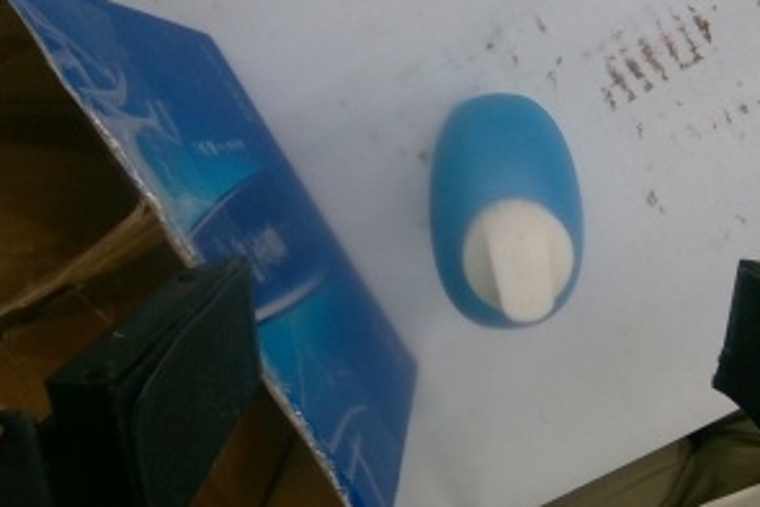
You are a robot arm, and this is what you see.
**Question:** If the image were cropped to keep only x >= width / 2, would the part of the blue box at <88, 173> be cut out?
**Answer:** yes

**Question:** If you were aiming the camera, would you swing it left or right to put the white cap at <519, 245> dead centre?
**Answer:** right

**Question:** For someone standing in front of the camera and facing it, is the white cap at <519, 245> to their right or left?
**Answer:** left

**Question:** Would rotating the camera to the left push the blue box at <88, 173> further from the centre of view?
**Answer:** no

